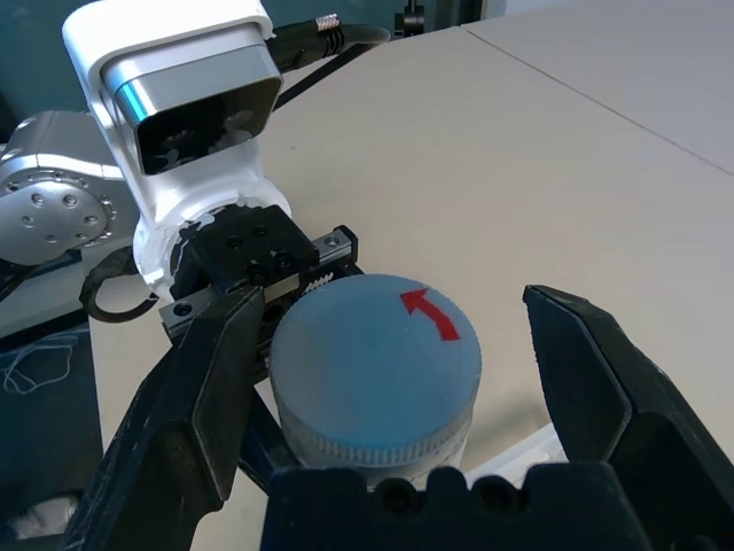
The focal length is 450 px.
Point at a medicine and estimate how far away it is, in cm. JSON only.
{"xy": [375, 356], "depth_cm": 10.5}
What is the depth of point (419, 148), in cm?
52.8
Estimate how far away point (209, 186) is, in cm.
16.4
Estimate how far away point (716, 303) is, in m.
0.356
